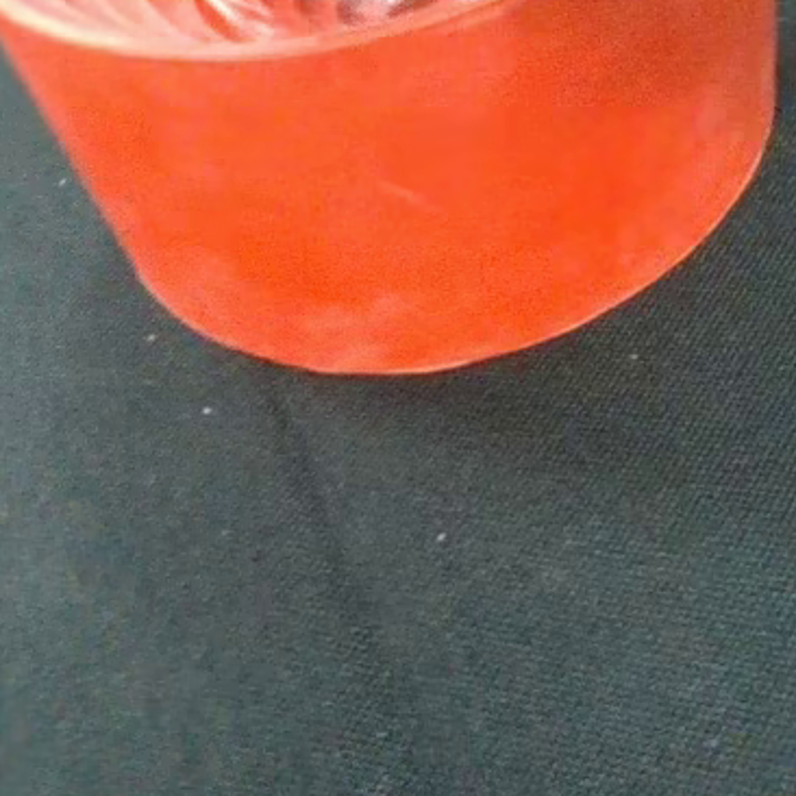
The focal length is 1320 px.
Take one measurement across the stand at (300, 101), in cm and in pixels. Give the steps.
True size ~ 8.6 cm
Opposite edges: (35, 101), (773, 101)
Size in the image = 773 - 35 = 738 px
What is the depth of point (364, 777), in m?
0.13
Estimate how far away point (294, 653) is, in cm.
13.9
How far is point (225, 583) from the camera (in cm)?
14.6
